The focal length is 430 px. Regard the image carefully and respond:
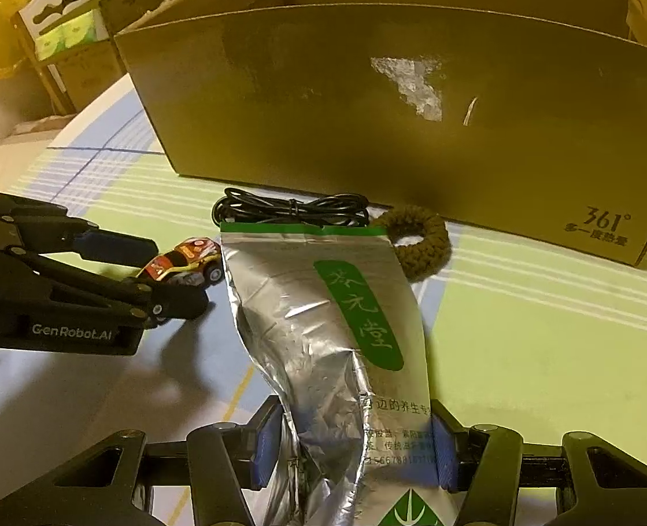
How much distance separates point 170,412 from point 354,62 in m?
0.191

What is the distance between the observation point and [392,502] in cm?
10.2

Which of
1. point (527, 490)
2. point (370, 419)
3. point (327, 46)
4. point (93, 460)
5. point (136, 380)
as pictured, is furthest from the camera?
point (136, 380)

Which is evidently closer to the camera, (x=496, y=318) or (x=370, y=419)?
(x=370, y=419)

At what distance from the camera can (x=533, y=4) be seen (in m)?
0.287

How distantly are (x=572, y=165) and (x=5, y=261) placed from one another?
0.835 ft

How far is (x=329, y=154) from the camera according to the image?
9.73 inches

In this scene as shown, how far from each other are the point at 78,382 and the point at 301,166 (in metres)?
0.187

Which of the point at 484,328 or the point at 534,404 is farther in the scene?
the point at 484,328

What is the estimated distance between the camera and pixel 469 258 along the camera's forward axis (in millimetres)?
228

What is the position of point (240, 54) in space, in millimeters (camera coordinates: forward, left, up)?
(213, 46, 114)

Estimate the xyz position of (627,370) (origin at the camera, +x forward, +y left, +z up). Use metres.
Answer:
(0.167, -0.147, -0.049)

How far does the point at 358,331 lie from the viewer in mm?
127

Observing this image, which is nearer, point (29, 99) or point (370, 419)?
point (370, 419)

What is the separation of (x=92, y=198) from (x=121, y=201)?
4.1cm

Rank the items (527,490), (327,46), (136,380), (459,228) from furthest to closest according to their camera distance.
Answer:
(459,228) > (136,380) > (327,46) > (527,490)

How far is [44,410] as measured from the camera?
0.207 metres

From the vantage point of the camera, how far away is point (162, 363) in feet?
0.707

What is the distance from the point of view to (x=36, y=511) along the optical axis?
0.165 feet

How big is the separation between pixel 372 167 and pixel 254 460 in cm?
18.7

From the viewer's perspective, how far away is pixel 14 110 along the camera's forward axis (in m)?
1.339

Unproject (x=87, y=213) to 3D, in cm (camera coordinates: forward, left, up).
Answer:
(32.8, 20.1, 4.6)

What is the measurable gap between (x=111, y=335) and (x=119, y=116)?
384 millimetres
